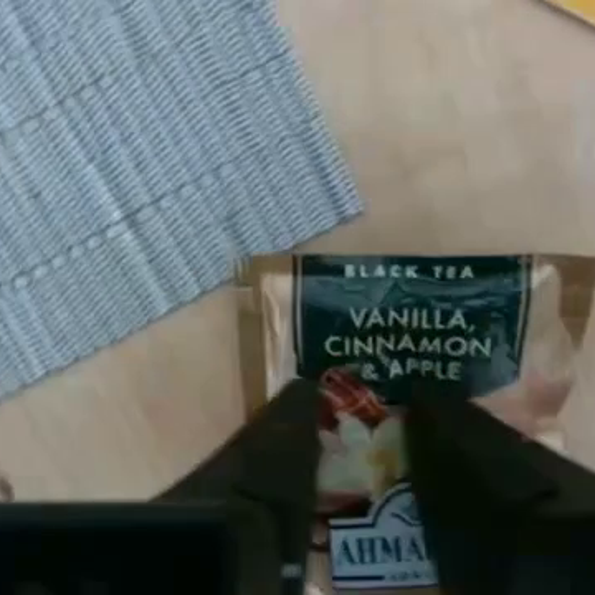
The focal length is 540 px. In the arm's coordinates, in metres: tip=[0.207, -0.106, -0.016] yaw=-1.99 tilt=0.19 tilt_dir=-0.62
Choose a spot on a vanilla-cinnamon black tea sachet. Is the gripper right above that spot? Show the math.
Vanilla-cinnamon black tea sachet: at (427, 372)
Spot straight below the gripper: (359, 392)
Gap right in the image ≈ 0.009 m
Gap up in the image ≈ 0.010 m
Image right, in the arm's axes = (cos(yaw), sin(yaw)) = (cos(-1.99), sin(-1.99)) = (-0.407, -0.913)
Image up, in the arm's axes = (-sin(yaw), cos(yaw)) = (0.913, -0.407)
Move = gap right × image right + gap up × image up = 0.009 × (-0.407, -0.913) + 0.010 × (0.913, -0.407) = (0.005, -0.012) m
Target = tip + move = (0.207, -0.106) + (0.005, -0.012) = (0.212, -0.118) m
Length of the move = √(0.005² + (-0.012)²) = 0.013 m
Lined up (within 0.02 m)? 0.013 < 0.02, so yes
